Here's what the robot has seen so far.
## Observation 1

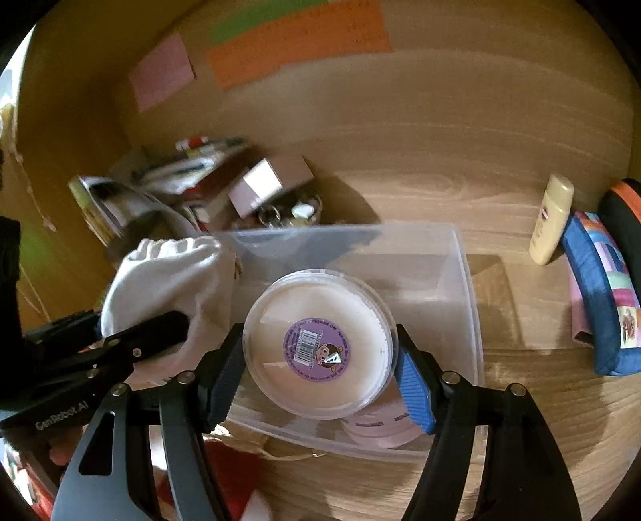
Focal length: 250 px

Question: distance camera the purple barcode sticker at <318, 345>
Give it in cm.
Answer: Maybe 9.9cm.

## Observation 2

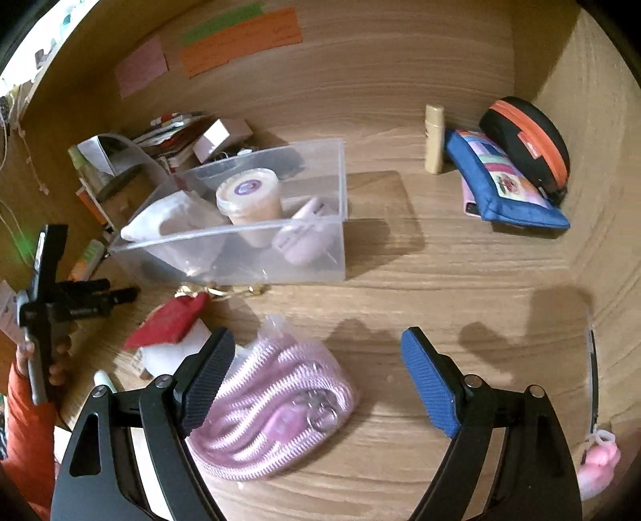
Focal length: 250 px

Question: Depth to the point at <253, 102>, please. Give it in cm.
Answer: 32.1cm or so.

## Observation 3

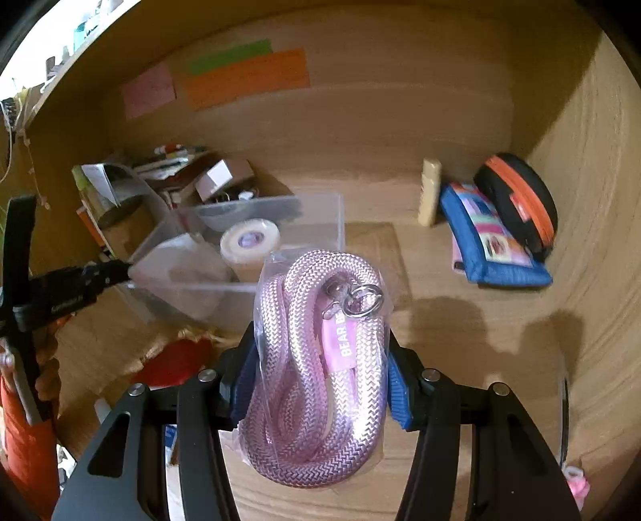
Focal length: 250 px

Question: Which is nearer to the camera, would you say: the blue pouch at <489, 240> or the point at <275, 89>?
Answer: Should be the blue pouch at <489, 240>.

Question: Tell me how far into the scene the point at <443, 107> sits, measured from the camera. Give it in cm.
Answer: Its depth is about 26.6cm.

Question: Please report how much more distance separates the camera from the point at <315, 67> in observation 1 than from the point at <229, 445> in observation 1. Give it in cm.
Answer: My estimate is 5.0cm.

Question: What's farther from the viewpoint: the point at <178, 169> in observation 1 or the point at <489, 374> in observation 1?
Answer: The point at <178, 169> in observation 1 lies farther out.

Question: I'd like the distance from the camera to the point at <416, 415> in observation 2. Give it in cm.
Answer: I'd estimate 13.1cm.

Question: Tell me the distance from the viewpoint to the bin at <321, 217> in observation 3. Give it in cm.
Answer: It's 31.6cm away.

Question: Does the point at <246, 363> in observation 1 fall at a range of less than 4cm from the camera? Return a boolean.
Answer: False

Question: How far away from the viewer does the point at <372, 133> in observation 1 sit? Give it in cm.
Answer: Estimated at 22.7cm.

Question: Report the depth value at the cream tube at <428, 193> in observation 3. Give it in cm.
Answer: The depth is 30.9cm.

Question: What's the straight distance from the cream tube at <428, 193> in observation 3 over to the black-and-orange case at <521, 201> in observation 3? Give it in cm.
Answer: I'd say 13.7cm.

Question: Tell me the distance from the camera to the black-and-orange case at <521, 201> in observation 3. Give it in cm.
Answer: Roughly 19.2cm from the viewpoint.

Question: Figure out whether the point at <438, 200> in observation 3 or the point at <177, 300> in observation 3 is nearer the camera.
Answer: Closer: the point at <177, 300> in observation 3

